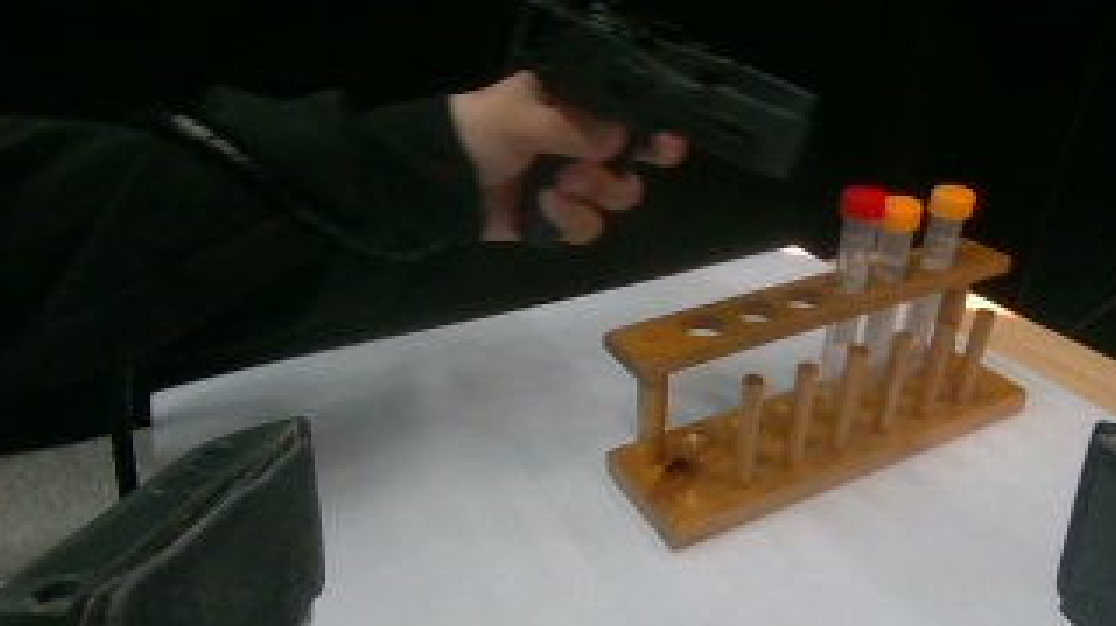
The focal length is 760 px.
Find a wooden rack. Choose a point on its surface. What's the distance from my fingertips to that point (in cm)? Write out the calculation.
Where the fingertips would meet: at (670, 463), depth ≈ 11.2 cm
Wooden rack: at (708, 473), depth ≈ 37.6 cm
Ahead = object depth − fingertip depth = 37.6 − 11.2 = 26.4 cm
Right of the fingertips ≈ 4.0 cm
Down from the fingertips ≈ 2.5 cm
Total distance = √(ahead² + right² + down²) = √(26.4² + 4.0² + 2.5²) = 26.8 cm
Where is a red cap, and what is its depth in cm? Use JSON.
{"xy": [862, 201], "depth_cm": 36.4}
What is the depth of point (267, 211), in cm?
33.2
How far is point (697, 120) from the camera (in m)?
0.29
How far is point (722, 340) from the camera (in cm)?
34.5
